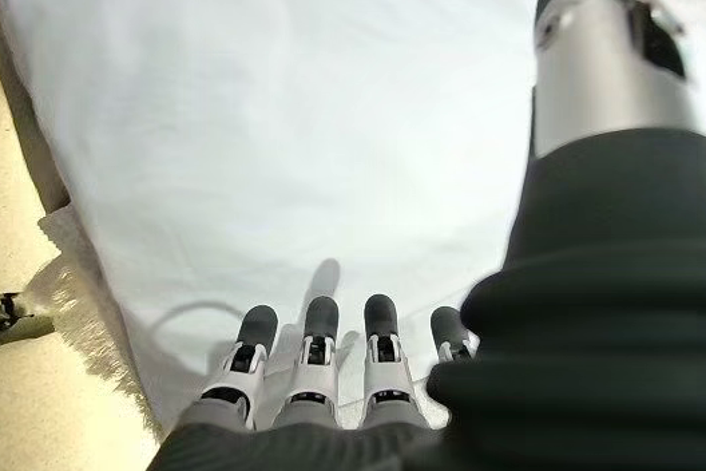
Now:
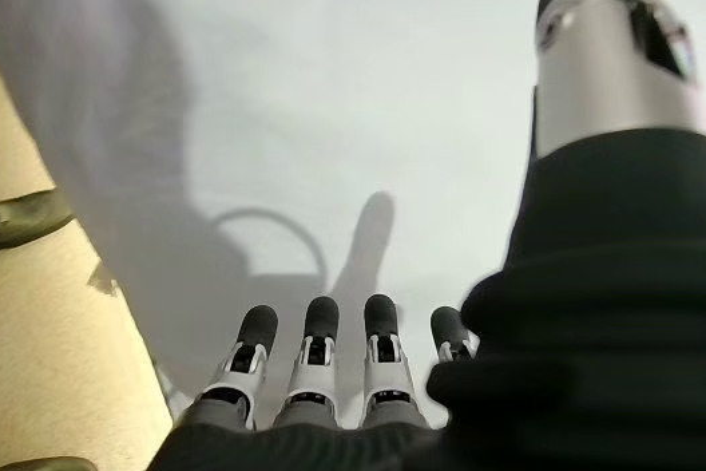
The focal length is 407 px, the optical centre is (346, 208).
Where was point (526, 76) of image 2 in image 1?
[403, 106]
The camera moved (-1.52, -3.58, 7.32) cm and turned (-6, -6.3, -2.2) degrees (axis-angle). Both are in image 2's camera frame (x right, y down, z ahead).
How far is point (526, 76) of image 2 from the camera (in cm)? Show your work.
Match in image 1: (403, 106)
Lens distortion: small
With the camera's turn undone = (403, 106) rotated by (6, 6.3, 2.2) degrees = (457, 60)
Disparity in x = 457 - 526 = -69 px
Pixels from centre = 457 - 346 = 111 px
Depth = (focal length × move right - pixels from centre × move ahead) / disparity = (407 × (-1.52) - 111 × 7.32) / (-69) = (-618.64 - 812.52) / (-69) = -1431.16 / (-69) = 20.7 cm
